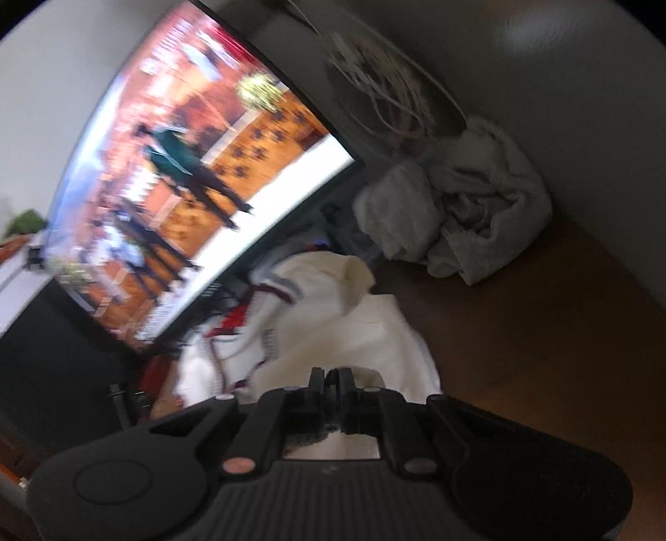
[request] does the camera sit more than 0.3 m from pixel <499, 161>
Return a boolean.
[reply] False
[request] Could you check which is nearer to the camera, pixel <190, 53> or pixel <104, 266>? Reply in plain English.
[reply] Closer: pixel <190, 53>
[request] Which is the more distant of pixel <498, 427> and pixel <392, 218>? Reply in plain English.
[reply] That's pixel <392, 218>.
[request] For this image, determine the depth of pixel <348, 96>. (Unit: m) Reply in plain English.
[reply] About 0.322 m from the camera.
